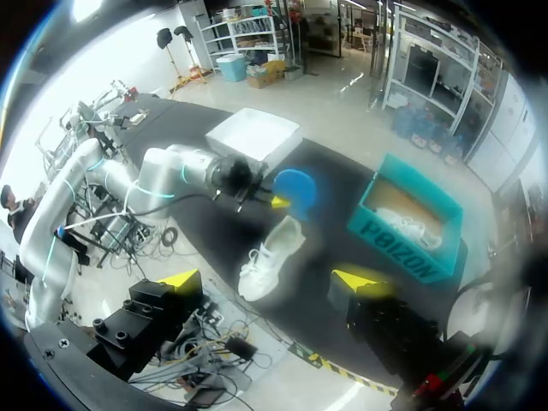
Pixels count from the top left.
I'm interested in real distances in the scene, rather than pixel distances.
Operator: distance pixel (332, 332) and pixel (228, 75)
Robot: 4.37 meters.
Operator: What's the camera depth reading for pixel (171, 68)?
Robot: 3.03 meters.
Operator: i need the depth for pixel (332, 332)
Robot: 0.43 meters.
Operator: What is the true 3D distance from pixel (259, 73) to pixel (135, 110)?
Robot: 2.11 meters.
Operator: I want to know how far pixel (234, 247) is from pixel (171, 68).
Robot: 4.91 meters.
